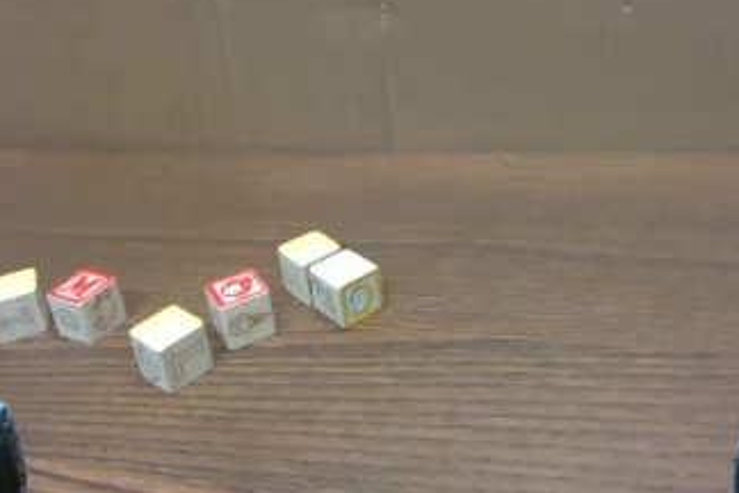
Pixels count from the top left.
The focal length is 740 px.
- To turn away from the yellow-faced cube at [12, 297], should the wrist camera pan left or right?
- right
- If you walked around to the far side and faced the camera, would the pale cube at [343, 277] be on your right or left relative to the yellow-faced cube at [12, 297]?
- left
